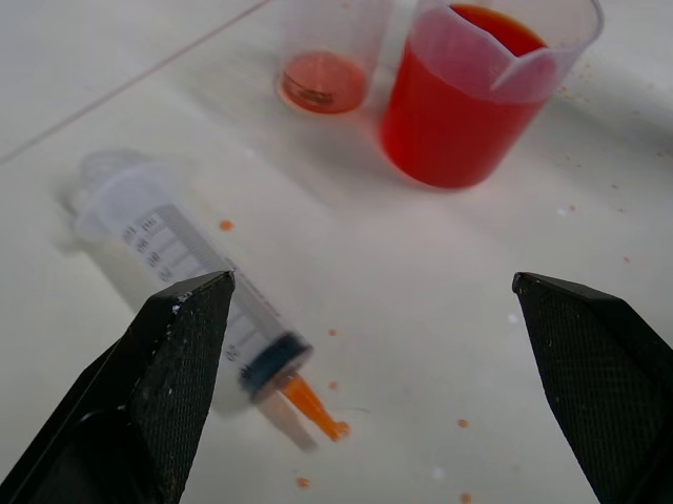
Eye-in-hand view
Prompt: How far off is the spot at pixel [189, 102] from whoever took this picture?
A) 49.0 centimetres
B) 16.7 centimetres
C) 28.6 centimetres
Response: C

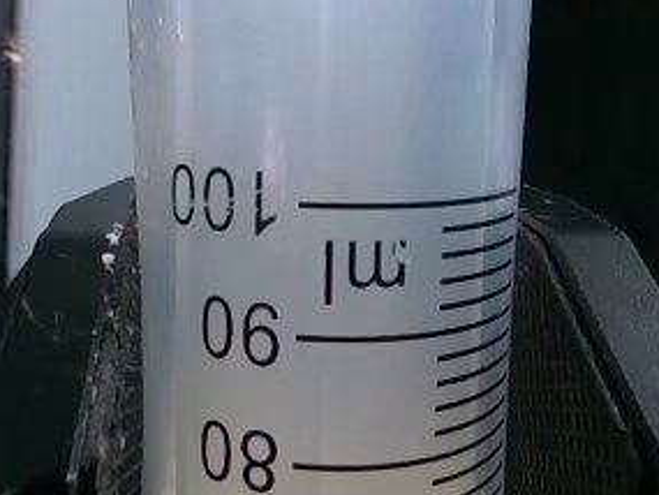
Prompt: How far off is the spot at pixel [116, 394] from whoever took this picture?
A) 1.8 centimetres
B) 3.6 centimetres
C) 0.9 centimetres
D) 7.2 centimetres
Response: D

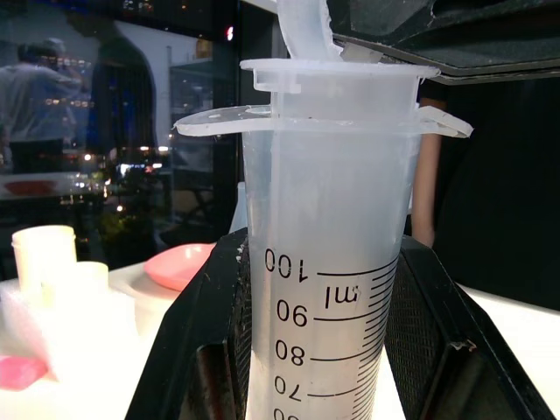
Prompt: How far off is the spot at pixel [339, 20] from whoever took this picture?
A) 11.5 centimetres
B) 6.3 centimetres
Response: B

